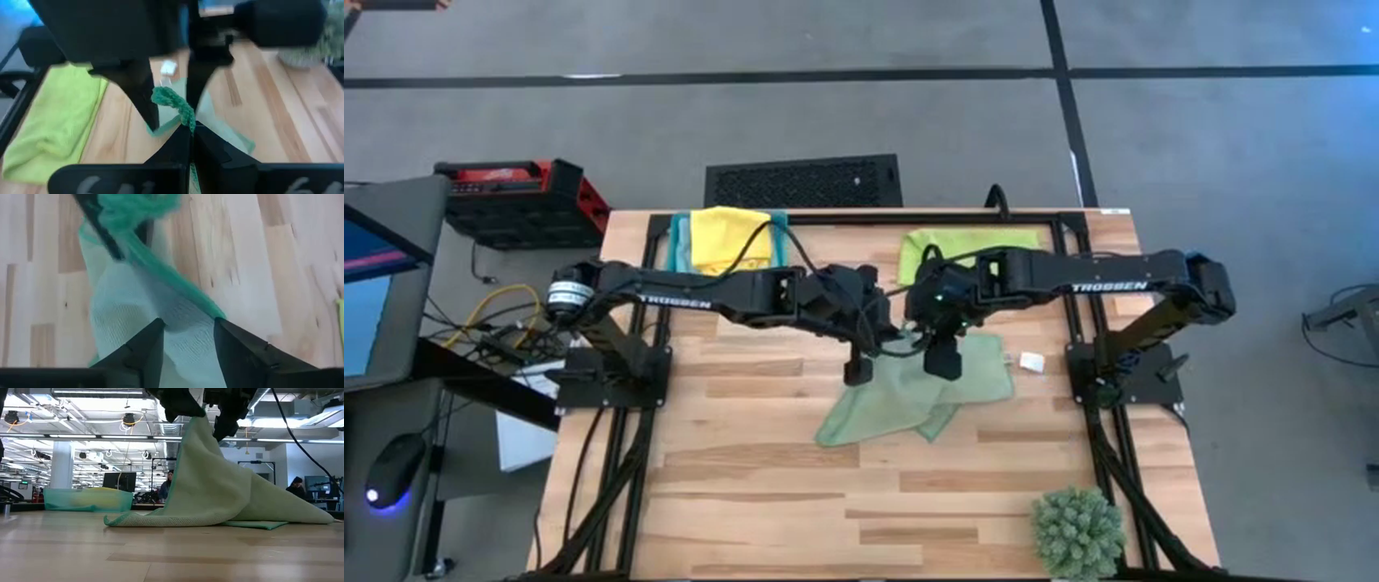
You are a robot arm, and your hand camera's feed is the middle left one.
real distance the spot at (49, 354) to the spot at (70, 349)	1.2 inches.
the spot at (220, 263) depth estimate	11.5 inches.
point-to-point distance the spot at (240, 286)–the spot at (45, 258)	11.6 inches.
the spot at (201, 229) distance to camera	12.0 inches.
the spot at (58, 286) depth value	12.2 inches.
